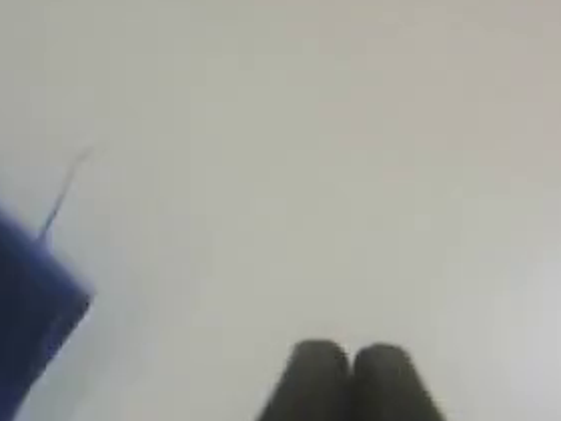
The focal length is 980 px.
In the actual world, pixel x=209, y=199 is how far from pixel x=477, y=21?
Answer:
12.2 centimeters
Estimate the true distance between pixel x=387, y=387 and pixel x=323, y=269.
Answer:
18.1 centimeters
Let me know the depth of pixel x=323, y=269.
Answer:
28.5 centimeters
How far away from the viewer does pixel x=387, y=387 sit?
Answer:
10.4 centimeters
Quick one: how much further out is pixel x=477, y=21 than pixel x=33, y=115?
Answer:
6.3 centimeters
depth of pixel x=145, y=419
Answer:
25.6 centimeters
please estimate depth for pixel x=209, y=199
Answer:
28.1 centimeters
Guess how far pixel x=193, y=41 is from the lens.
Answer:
29.8 centimeters
